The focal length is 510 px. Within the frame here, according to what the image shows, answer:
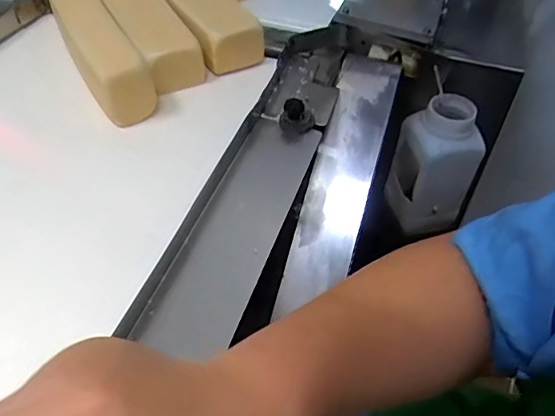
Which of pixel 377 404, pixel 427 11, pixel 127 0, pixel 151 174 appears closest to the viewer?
pixel 377 404

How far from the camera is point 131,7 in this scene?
66.6 centimetres

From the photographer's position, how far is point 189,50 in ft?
2.025

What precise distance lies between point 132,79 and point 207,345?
31.0 centimetres

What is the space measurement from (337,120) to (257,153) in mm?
113

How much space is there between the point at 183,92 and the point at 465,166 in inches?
15.35

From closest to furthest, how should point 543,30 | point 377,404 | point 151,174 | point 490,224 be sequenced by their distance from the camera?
point 377,404
point 490,224
point 151,174
point 543,30

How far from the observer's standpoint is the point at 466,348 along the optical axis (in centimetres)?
30.0

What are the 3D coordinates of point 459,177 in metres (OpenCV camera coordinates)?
(0.256, -0.043, 0.718)

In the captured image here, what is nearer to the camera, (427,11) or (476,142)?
(476,142)

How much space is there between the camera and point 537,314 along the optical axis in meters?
0.282

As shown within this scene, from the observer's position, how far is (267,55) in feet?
2.321

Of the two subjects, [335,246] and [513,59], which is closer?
[335,246]

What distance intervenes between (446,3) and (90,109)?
55.6 cm

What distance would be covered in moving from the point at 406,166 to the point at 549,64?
0.484 metres

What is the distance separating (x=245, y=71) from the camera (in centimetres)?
68.1

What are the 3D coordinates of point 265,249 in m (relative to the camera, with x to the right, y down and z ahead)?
(-0.013, 0.048, 0.595)

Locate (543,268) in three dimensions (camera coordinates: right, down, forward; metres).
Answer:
(0.147, 0.033, 0.282)

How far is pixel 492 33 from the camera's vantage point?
993mm

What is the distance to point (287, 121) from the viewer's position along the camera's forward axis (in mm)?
596

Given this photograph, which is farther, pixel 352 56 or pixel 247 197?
pixel 352 56

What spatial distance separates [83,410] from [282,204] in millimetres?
443

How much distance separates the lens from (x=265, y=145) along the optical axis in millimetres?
593
